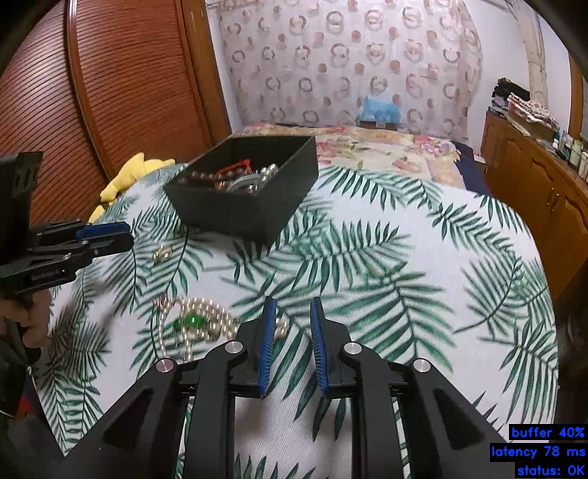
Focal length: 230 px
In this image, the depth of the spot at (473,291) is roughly 0.14 m.
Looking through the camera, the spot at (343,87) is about 1.55 m away.
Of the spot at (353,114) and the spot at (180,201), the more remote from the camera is the spot at (353,114).
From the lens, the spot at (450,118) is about 1.31 m away.
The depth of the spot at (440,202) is 0.21 m.
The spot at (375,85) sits 1.44 m from the camera.
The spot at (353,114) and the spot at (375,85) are 0.35 m apart.
